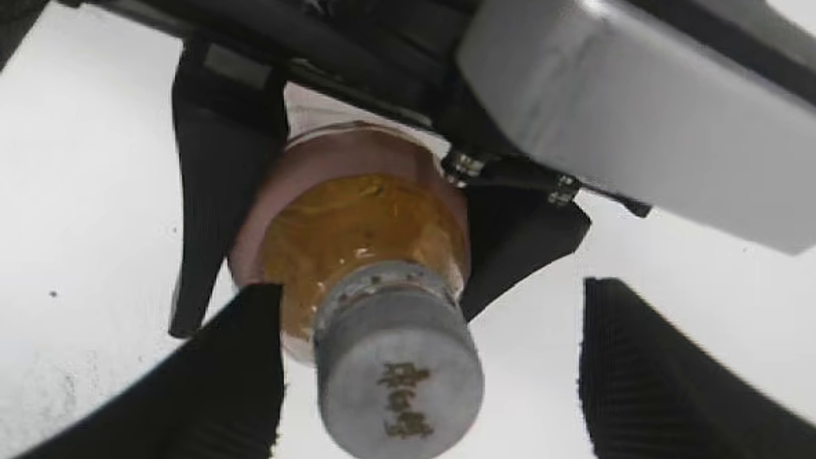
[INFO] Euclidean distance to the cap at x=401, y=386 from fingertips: 1.1 centimetres.
